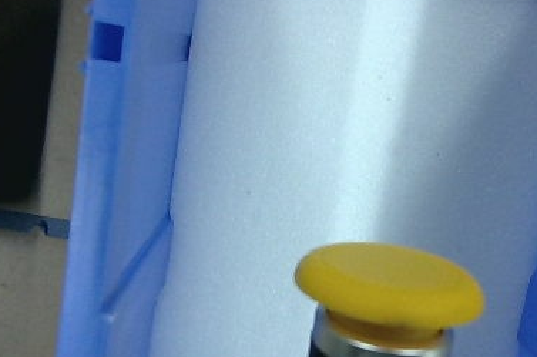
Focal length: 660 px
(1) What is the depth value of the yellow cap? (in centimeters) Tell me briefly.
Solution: 14.3 cm from the camera.
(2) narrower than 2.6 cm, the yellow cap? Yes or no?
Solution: no
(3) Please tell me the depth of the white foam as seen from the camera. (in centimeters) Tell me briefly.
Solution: Approximately 29.7 cm.
